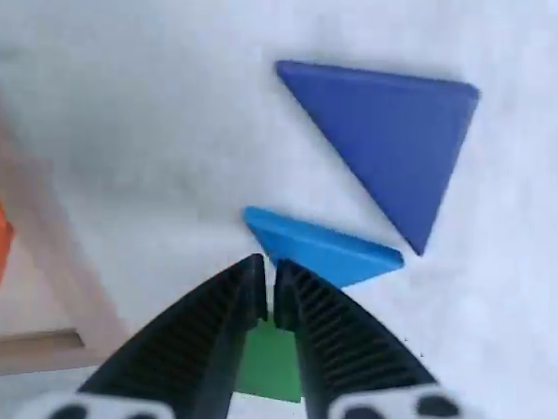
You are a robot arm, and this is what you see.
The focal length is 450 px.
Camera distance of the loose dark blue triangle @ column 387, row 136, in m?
The depth is 0.105 metres.

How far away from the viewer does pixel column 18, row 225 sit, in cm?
About 12.7 centimetres.

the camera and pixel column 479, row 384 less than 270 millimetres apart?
Yes

